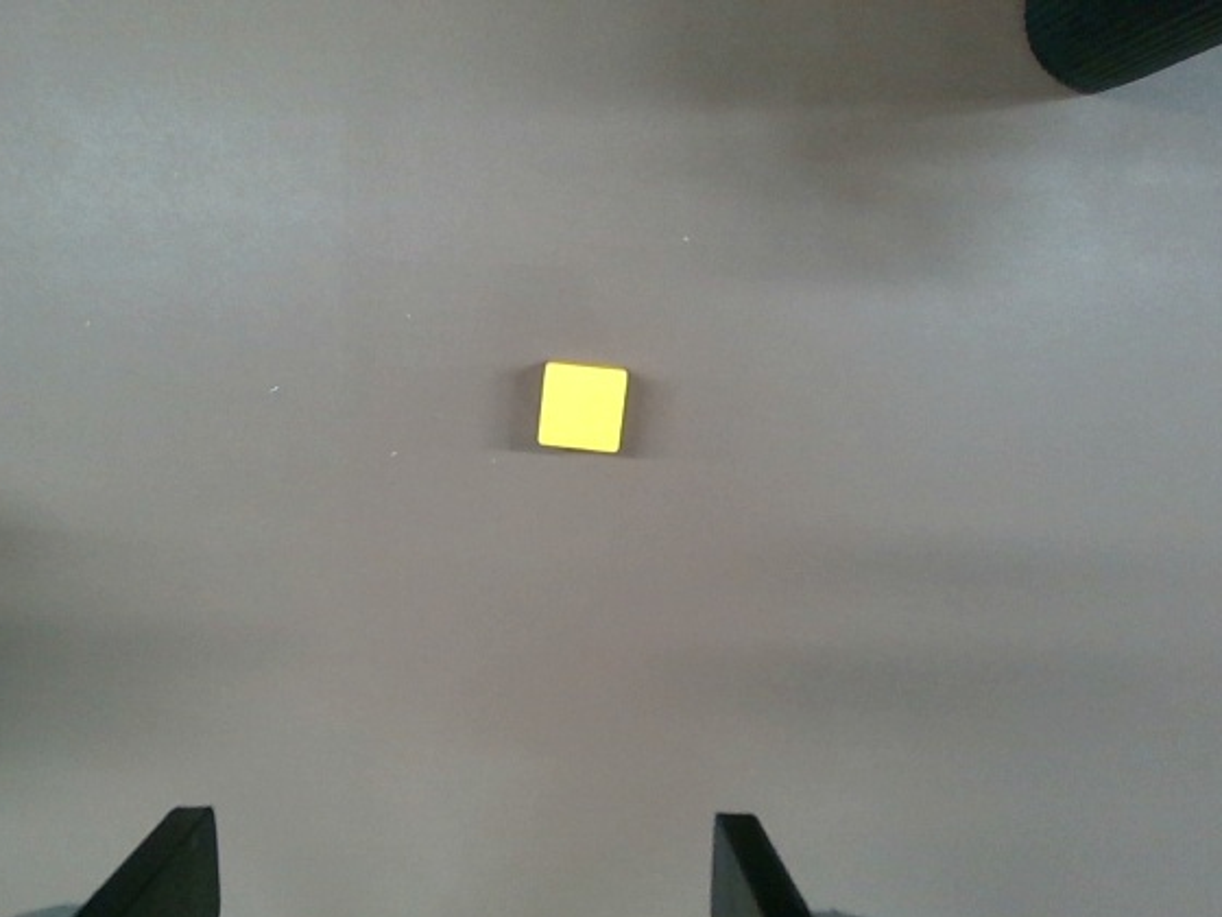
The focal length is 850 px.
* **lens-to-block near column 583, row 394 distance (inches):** 20
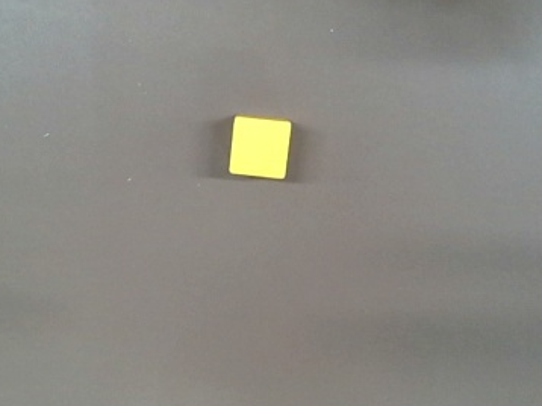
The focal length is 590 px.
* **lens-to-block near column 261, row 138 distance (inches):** 20
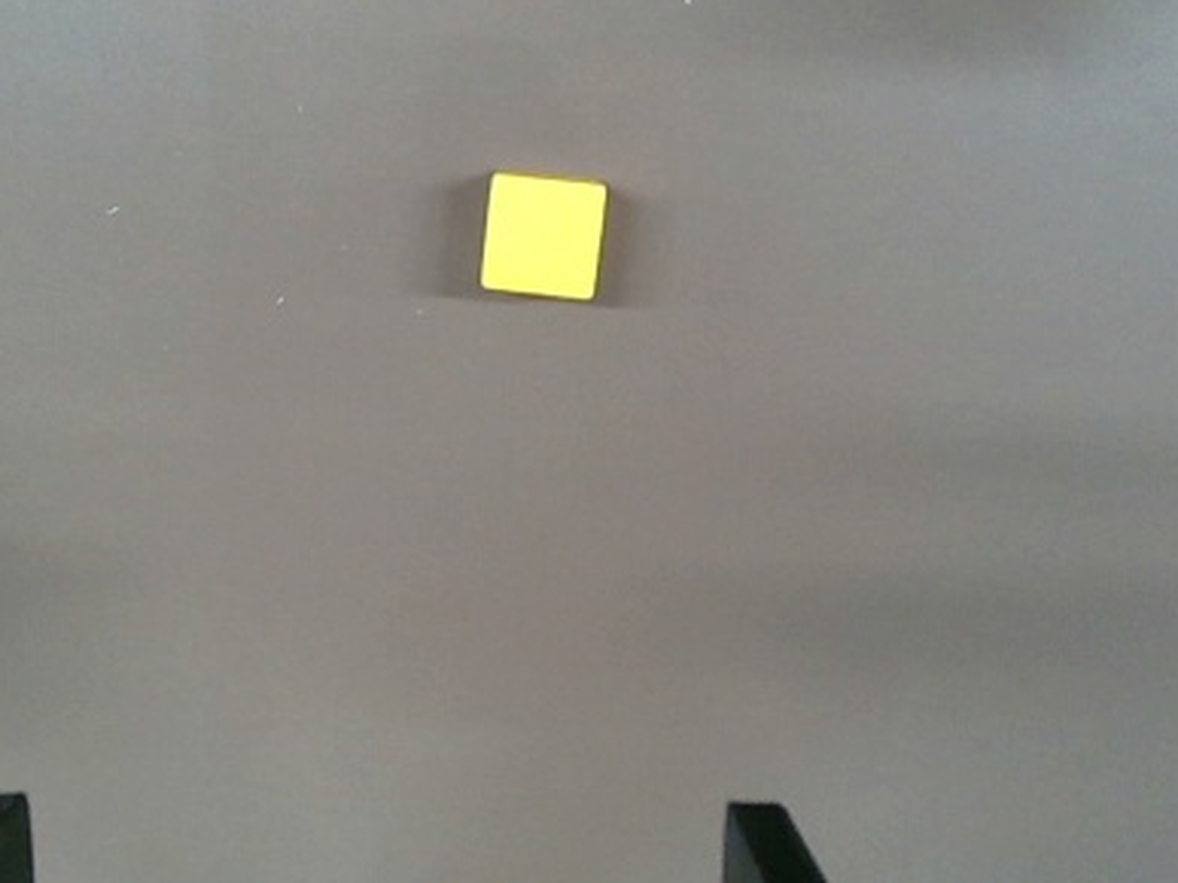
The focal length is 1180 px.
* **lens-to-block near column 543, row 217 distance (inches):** 20
